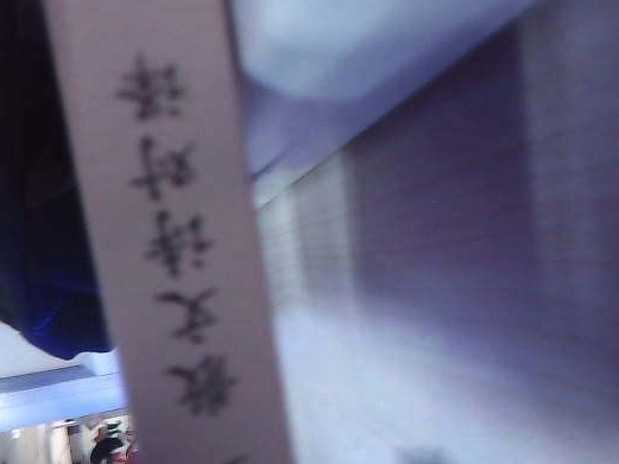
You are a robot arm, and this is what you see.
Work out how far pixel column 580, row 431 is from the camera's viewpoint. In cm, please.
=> 9.7
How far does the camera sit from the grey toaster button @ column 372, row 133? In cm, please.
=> Grey toaster button not found.
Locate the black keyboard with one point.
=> Not in this picture.
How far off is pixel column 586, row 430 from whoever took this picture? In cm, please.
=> 9.6
